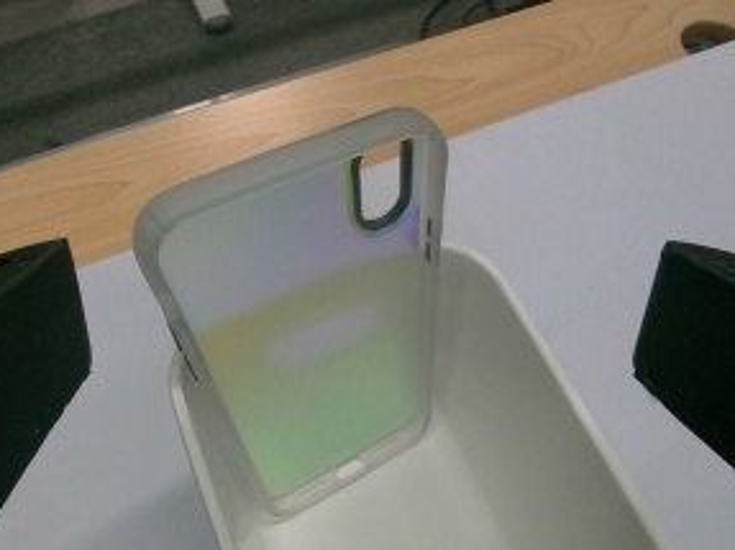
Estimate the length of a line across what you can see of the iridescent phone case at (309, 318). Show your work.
Physical size ≈ 7.7 cm
Edge pixels: (191, 368), (437, 266)
Size in the image = sqrt((437 - 191)^2 + (368 - 266)^2) = 266 px
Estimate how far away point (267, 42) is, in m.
1.310
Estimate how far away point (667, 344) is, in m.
0.084
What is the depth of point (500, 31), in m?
0.381
